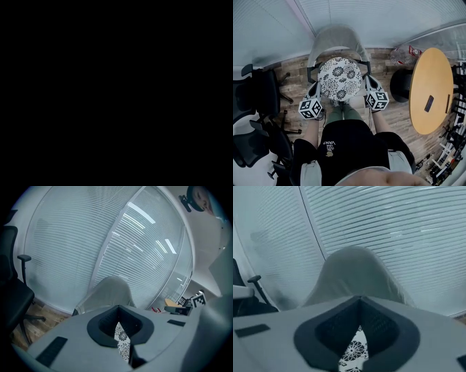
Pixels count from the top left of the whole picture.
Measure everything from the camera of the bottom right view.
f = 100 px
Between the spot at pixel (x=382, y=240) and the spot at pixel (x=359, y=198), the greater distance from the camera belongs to the spot at pixel (x=382, y=240).
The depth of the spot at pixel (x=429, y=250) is 40.0 cm.
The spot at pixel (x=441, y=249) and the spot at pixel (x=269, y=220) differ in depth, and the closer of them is the spot at pixel (x=441, y=249).
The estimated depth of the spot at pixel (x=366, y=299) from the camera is 10.3 cm.
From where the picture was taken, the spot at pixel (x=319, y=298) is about 52.5 cm away.
